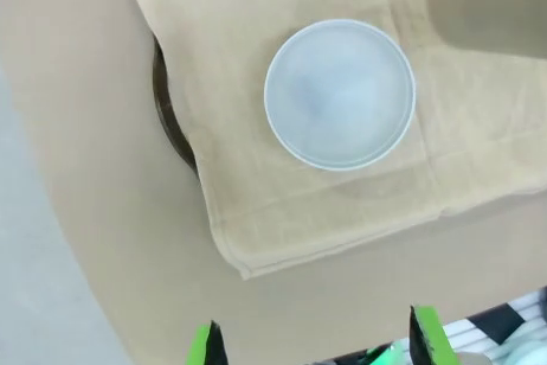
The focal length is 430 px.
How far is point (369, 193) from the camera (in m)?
0.384
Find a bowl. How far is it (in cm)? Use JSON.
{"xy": [339, 94], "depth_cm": 34.4}
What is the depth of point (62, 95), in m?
0.336
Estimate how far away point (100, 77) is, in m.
0.338
